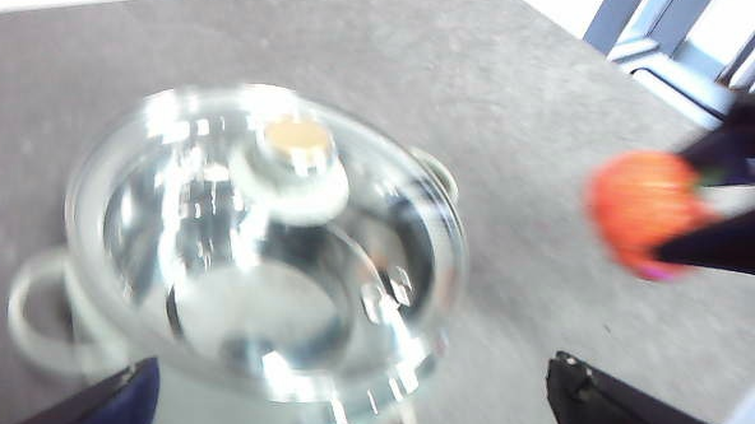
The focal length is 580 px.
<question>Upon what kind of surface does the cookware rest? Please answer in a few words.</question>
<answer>A plain grey surface</answer>
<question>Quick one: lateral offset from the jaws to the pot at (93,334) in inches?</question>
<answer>left: 5.3 inches</answer>
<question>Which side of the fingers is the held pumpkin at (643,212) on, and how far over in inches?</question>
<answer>right: 5.7 inches</answer>
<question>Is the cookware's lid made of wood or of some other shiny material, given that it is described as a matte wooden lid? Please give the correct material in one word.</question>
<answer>Metal</answer>
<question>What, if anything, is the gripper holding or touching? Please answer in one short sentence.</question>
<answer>The dark fingers at the right are holding a small, rounded orange-red object.</answer>
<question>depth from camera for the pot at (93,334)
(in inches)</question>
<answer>11.7 inches</answer>
